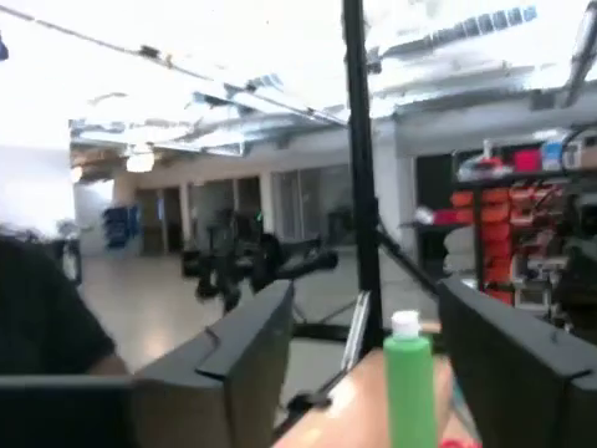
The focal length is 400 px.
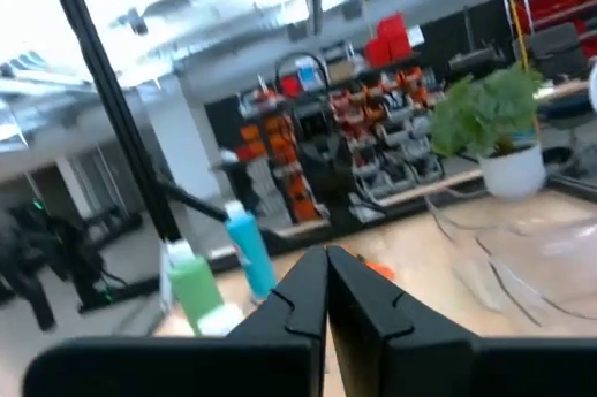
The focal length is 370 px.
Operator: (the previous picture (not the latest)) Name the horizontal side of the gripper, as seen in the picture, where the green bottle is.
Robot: right
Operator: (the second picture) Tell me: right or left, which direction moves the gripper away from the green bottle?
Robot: right
